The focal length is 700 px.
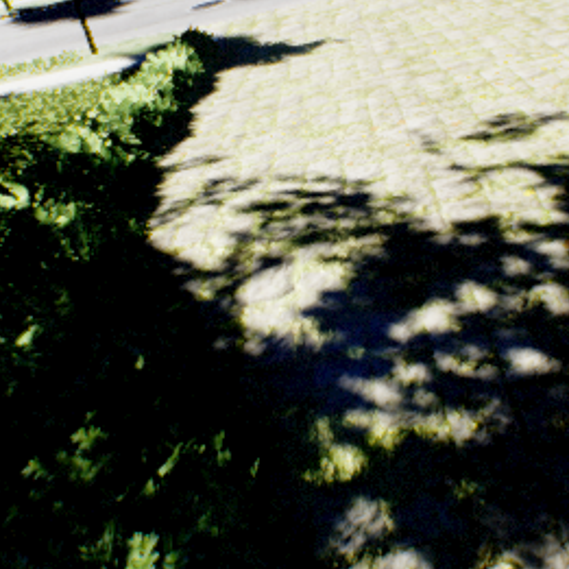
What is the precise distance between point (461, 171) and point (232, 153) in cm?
306

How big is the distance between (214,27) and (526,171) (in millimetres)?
13152

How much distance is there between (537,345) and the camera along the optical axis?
4112mm

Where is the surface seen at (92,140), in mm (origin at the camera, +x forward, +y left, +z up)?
(7937, 2157, 1680)

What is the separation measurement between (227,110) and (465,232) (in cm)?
577

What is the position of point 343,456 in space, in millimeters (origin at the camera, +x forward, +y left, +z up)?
(3847, -328, -877)

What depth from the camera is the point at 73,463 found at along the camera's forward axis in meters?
3.22

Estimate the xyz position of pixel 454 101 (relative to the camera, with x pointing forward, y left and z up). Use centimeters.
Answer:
(792, -203, 219)

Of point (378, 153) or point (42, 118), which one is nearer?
point (378, 153)

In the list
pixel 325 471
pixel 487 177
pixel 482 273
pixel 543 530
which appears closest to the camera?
pixel 543 530

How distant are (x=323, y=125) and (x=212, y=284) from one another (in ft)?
11.6

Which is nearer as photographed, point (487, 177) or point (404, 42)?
point (487, 177)

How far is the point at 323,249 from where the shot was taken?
5531 mm

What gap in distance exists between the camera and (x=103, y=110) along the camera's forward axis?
30.7 ft

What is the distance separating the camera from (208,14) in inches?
733

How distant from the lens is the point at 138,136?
341 inches

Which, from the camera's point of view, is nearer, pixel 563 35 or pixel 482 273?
pixel 482 273

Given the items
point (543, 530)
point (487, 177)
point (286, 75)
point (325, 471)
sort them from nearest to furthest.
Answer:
1. point (543, 530)
2. point (325, 471)
3. point (487, 177)
4. point (286, 75)

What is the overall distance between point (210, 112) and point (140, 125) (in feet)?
4.49

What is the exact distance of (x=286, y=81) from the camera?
1089 centimetres

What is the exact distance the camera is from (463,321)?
14.6 feet

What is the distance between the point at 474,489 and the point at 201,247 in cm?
329

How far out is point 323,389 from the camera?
14.1ft
